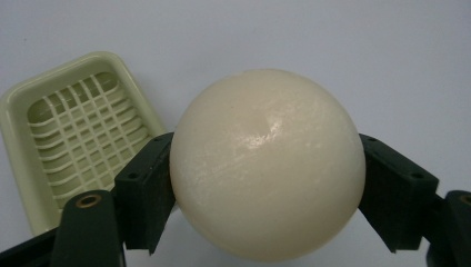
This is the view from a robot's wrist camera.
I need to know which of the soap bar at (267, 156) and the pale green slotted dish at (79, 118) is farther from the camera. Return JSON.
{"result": "pale green slotted dish"}

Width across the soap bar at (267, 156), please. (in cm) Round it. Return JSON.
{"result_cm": 6}

